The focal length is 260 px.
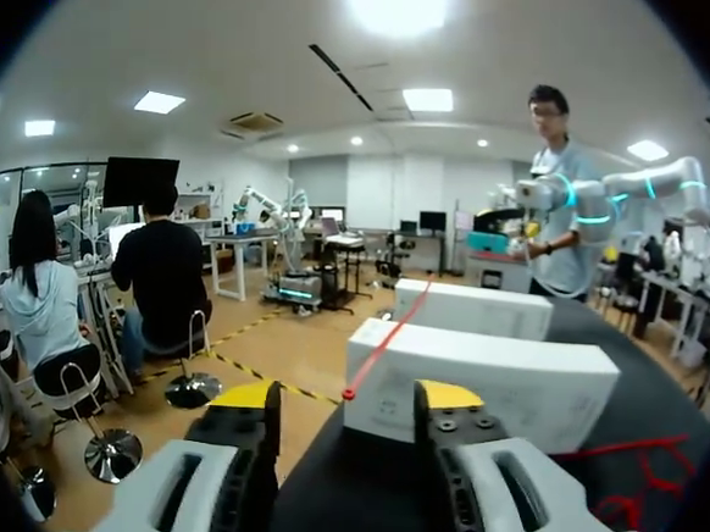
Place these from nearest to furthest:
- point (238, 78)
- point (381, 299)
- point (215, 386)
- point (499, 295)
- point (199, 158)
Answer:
1. point (499, 295)
2. point (215, 386)
3. point (238, 78)
4. point (381, 299)
5. point (199, 158)

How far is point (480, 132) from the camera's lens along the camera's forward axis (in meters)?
3.333

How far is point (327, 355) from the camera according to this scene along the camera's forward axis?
184.2 centimetres

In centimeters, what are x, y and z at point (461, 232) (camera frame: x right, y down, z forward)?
(197.1, -62.6, 447.7)

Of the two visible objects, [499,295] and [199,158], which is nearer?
[499,295]

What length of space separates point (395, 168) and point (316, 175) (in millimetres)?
1841

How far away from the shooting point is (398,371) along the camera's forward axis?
211 millimetres

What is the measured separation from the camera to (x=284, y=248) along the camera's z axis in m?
2.922

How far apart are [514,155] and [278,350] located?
510.0 cm

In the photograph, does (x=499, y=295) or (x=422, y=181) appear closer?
(x=499, y=295)

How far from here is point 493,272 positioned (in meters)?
1.713

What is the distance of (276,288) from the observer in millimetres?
2892

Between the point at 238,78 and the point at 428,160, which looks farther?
the point at 428,160

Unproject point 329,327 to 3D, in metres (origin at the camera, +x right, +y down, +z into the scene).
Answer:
(-0.230, 0.569, 2.338)

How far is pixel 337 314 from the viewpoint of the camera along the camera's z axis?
8.825 feet

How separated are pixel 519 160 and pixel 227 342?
18.632 feet

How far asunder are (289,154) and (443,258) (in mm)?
3927

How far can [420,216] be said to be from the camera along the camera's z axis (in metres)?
4.900

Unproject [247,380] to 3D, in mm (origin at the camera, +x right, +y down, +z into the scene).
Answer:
(-684, 724, 1429)

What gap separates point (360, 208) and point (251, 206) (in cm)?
233.8

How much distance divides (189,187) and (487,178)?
565.2 cm

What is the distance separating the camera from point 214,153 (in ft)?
13.571

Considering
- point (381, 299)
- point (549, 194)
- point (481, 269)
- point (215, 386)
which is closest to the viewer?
point (549, 194)
